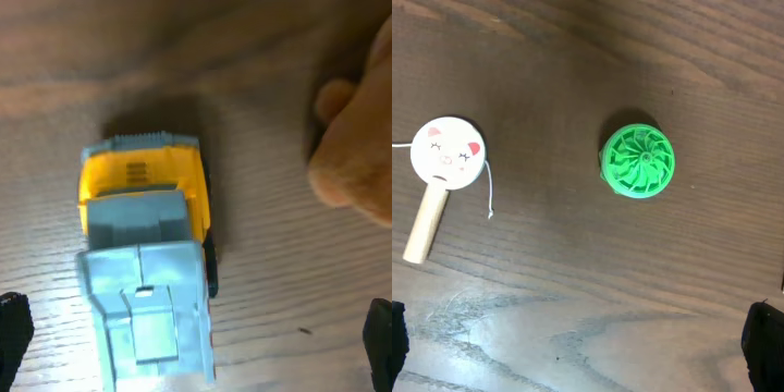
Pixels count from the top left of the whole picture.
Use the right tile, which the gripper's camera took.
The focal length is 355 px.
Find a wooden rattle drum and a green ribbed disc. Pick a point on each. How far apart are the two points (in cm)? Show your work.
Wooden rattle drum: at (442, 163), depth: about 24.1 cm
Green ribbed disc: at (638, 161), depth: about 24.1 cm
Offset in the image plane: about 13.4 cm
Depth offset = 24.1 - 24.1 = 0.0 cm
Distance = sqrt(offset in the image plane^2 + depth offset^2) = sqrt(13.4^2 + 0.0^2) = 13.4 cm
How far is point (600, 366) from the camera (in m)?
0.267
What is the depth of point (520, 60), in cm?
25.9
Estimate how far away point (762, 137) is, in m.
0.284
